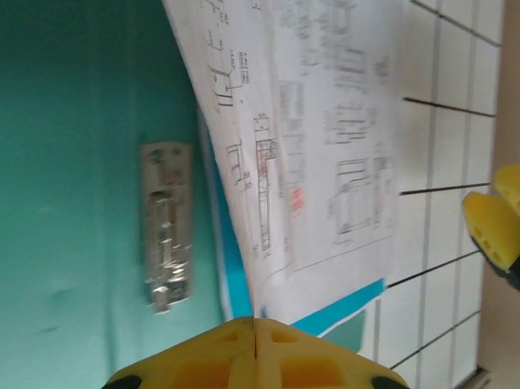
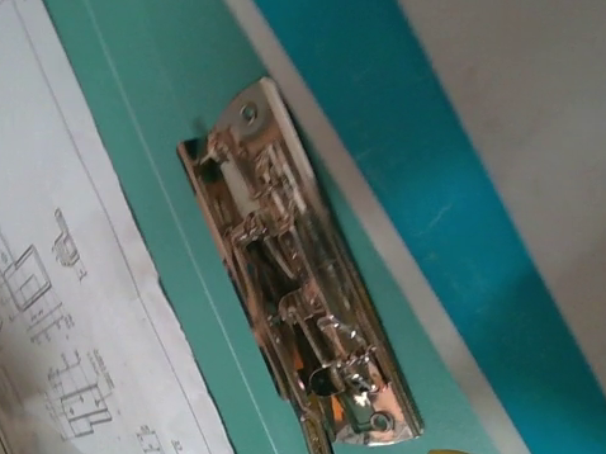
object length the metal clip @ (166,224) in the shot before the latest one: 10.4 centimetres
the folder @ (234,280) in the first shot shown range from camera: 26.0 centimetres
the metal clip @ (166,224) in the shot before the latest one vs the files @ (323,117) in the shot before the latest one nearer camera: the metal clip
